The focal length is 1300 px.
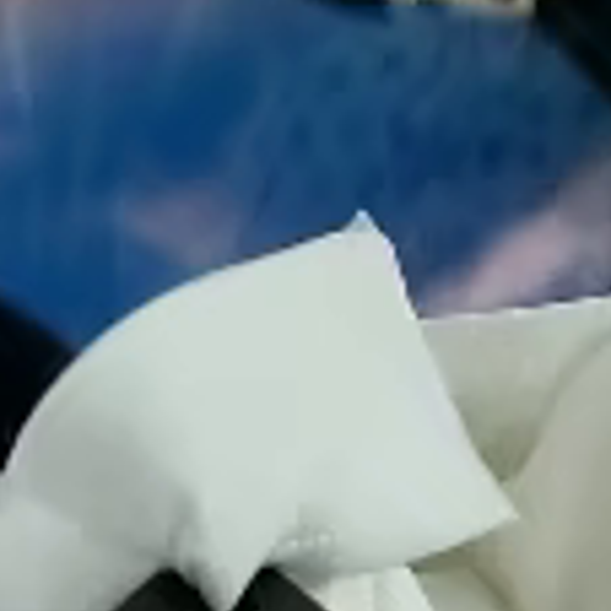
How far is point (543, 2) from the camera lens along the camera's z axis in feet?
3.827

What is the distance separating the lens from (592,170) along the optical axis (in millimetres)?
1081

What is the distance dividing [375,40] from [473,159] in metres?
0.133

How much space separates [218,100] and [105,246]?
183 mm

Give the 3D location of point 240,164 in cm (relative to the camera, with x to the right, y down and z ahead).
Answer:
(-4.7, -10.1, 93.9)

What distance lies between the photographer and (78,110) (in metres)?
0.917

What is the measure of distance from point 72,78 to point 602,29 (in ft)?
1.698

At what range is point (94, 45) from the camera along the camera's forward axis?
3.159 ft

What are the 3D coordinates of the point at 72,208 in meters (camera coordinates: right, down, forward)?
(-0.154, -0.065, 0.857)

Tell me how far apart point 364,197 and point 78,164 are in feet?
0.701

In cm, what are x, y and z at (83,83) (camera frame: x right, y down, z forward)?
(-15.9, -16.0, 93.5)

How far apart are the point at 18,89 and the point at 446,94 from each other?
35.3 centimetres

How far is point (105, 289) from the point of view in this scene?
0.820 metres

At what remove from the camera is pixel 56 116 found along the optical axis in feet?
2.973

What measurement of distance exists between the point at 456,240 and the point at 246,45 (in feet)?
0.737

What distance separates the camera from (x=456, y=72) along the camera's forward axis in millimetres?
1096

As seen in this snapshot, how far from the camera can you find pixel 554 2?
3.843 ft

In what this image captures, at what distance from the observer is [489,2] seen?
114.2cm
